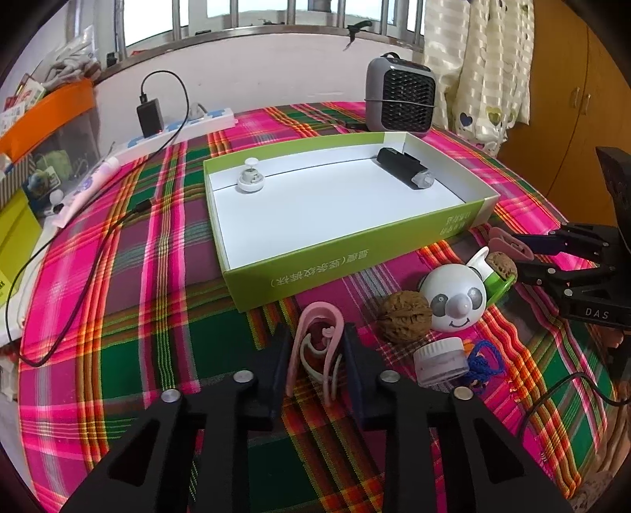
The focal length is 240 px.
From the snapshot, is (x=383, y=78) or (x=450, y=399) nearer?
(x=450, y=399)

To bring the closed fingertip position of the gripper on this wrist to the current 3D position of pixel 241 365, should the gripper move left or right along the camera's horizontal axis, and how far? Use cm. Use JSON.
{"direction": "left", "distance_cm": 3.9}

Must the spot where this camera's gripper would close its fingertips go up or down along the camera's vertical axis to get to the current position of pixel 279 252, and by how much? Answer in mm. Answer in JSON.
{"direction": "up", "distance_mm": 45}

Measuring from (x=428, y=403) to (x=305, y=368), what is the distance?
6.4 cm

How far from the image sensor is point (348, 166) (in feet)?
0.81

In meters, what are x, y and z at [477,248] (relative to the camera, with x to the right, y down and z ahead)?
(0.140, -0.017, 0.176)

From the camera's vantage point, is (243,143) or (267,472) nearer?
(267,472)

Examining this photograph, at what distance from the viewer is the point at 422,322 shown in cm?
11.3

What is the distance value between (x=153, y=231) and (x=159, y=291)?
0.07 m

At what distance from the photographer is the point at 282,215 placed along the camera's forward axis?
0.19 metres

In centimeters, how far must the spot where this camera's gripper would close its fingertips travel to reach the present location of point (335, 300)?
2.3

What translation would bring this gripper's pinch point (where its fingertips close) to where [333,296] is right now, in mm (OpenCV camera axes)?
(11, -18, 13)

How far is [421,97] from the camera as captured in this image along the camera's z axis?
0.27 metres

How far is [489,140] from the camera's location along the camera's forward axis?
24.43 inches

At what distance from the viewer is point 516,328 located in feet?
0.41

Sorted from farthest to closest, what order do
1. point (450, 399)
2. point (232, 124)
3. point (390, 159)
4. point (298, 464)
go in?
1. point (232, 124)
2. point (390, 159)
3. point (298, 464)
4. point (450, 399)

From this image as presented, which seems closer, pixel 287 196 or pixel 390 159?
pixel 287 196

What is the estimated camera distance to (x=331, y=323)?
4.71 inches

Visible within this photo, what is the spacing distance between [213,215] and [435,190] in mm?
216

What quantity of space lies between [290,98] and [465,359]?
655 mm

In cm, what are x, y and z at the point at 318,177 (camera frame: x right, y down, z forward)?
(0.2, -9.0, 22.9)

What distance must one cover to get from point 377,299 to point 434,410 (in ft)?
0.28

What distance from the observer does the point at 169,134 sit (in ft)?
1.02

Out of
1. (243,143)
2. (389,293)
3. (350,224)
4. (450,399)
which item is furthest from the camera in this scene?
(243,143)

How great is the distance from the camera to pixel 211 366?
0.374 feet

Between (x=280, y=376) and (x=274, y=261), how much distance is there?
0.05 meters

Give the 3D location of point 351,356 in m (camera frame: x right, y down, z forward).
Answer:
(0.014, 0.035, 0.092)
